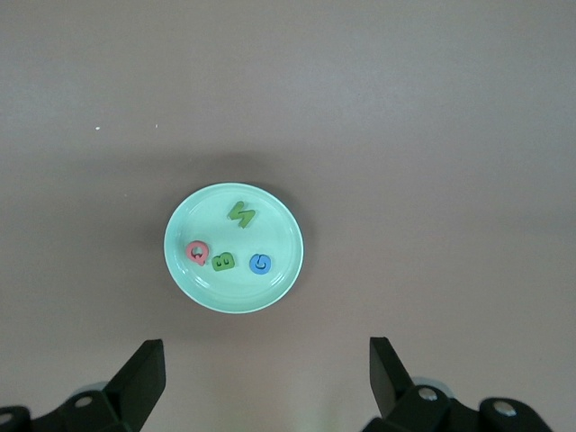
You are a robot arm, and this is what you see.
how far the green plate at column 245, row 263 from gripper fingers
roughly 365 mm
